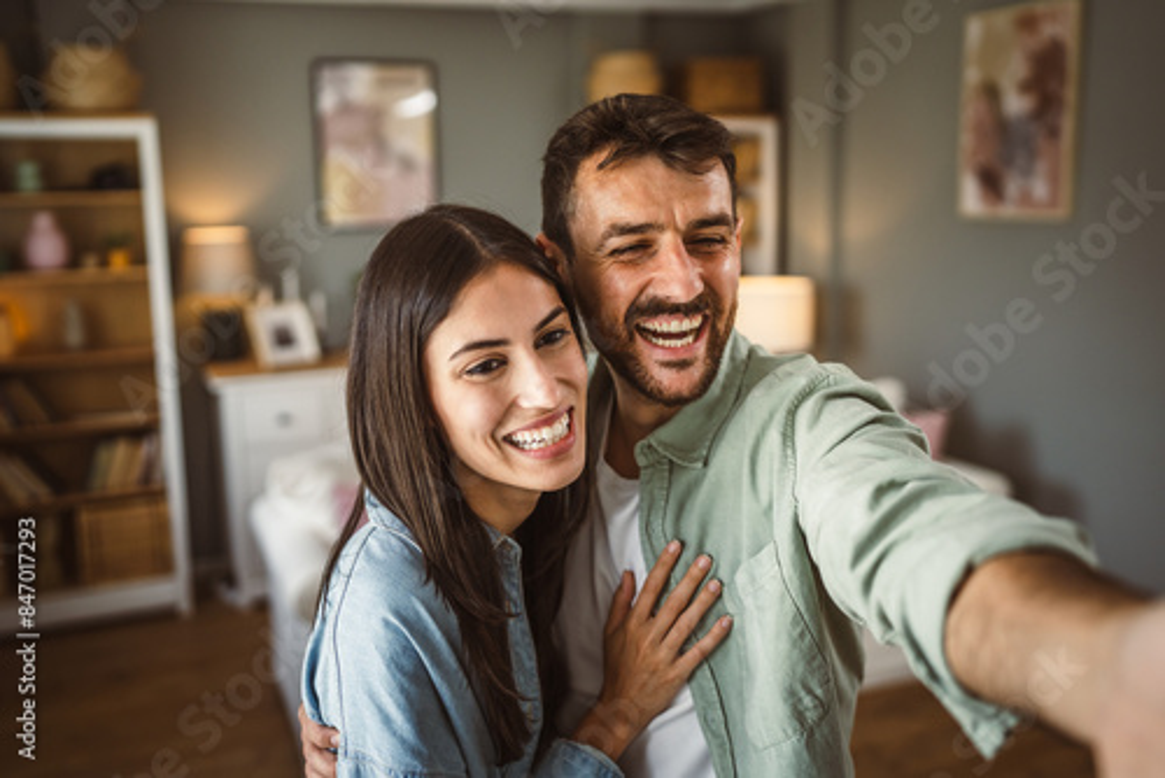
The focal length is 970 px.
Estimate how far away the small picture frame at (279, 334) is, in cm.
416.0
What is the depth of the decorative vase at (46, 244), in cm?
376.6
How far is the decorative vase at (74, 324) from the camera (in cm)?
391.6
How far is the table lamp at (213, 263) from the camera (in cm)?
402.0
